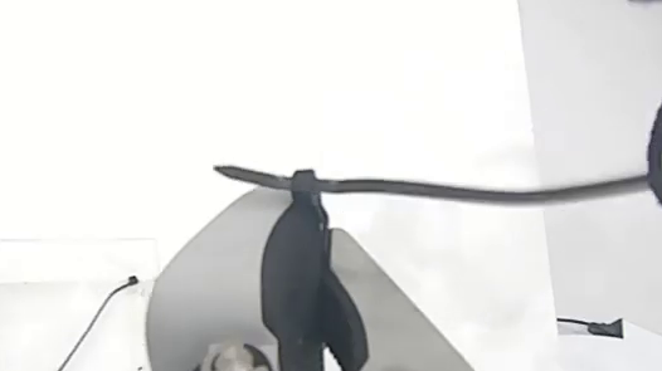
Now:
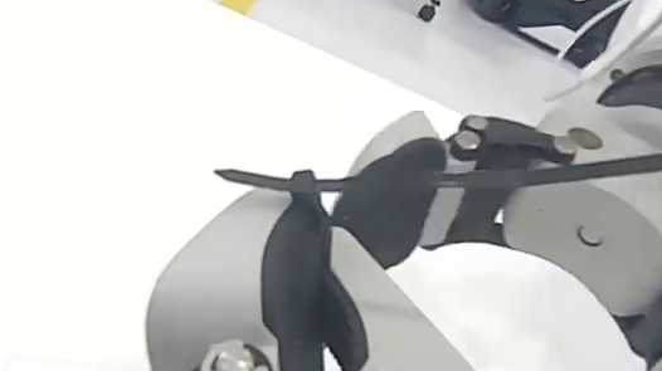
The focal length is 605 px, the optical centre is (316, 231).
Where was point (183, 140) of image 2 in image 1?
out of view
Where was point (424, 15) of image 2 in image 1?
out of view
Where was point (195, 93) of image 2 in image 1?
out of view
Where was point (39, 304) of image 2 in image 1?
out of view
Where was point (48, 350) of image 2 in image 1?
out of view
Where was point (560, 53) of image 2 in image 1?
out of view
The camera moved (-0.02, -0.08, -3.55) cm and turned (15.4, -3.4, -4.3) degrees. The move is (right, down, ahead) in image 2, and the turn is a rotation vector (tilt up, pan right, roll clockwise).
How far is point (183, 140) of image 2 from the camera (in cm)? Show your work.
Same point in image 1: out of view, so can't triangulate
Estimated depth: about 49.4 cm
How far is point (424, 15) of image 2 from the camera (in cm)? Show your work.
Same point in image 1: out of view, so can't triangulate
Estimated depth: about 230.5 cm
